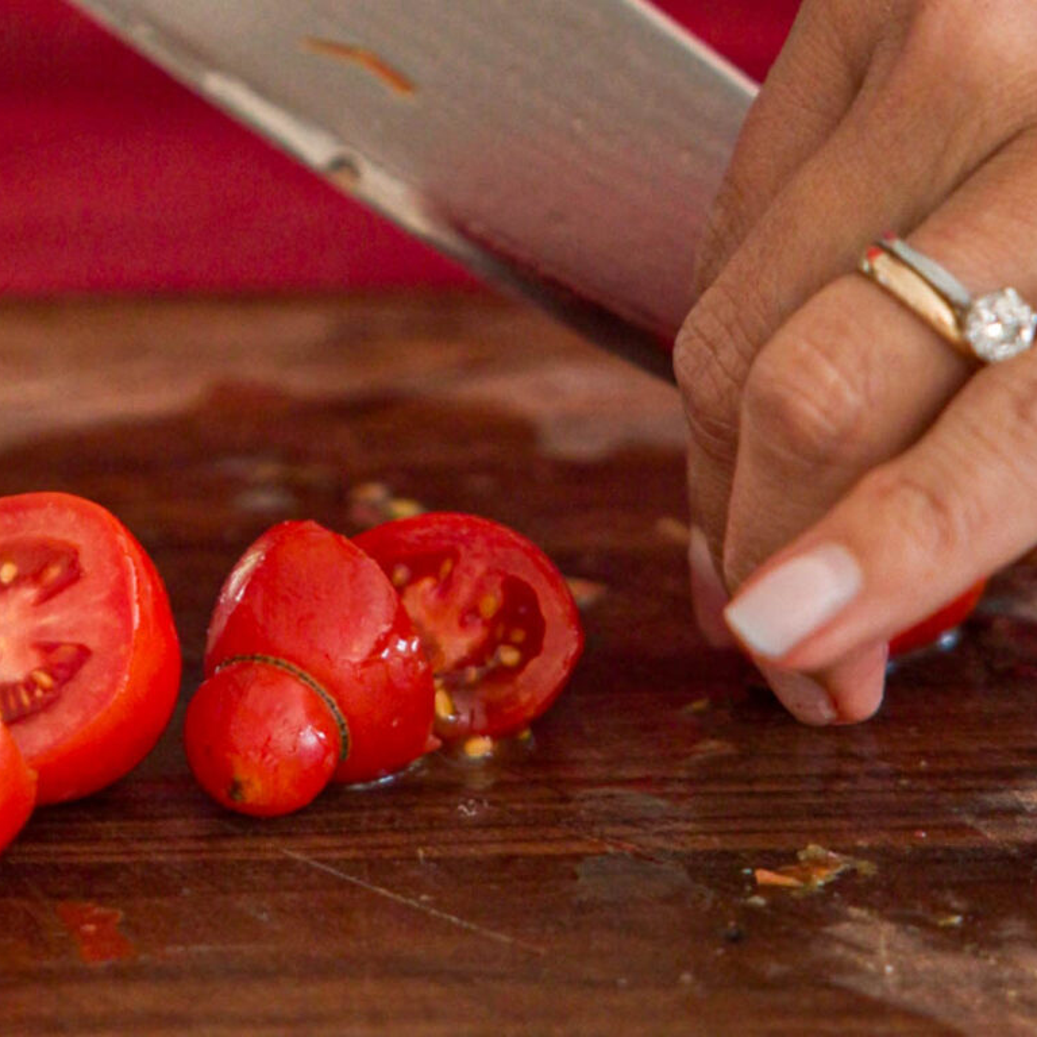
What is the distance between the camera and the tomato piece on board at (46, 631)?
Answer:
27.9 cm.
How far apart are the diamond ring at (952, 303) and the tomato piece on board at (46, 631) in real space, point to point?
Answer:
10.7 cm.
